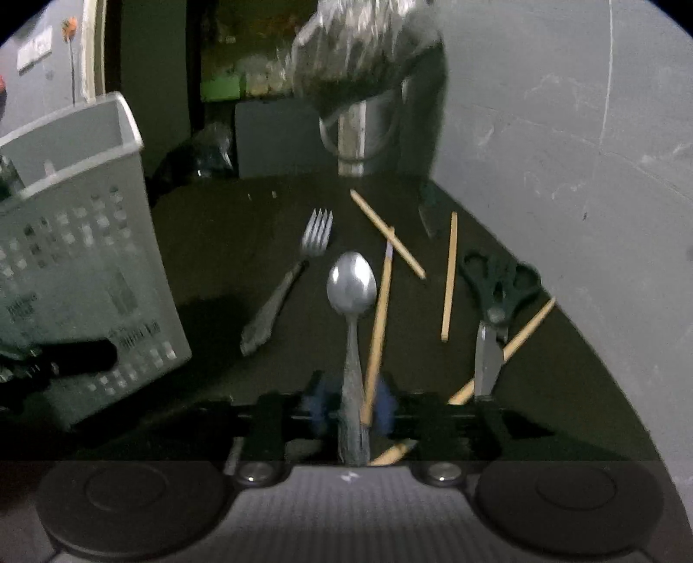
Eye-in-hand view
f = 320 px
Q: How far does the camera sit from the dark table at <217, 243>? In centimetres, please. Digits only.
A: 33.2
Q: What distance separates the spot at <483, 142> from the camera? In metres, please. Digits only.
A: 0.366
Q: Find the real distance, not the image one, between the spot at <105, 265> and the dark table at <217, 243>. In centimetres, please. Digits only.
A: 21.5
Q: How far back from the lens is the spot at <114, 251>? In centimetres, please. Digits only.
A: 12.6
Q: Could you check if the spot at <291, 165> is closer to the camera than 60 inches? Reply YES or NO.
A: YES
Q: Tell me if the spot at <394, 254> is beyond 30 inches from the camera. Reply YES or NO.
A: NO
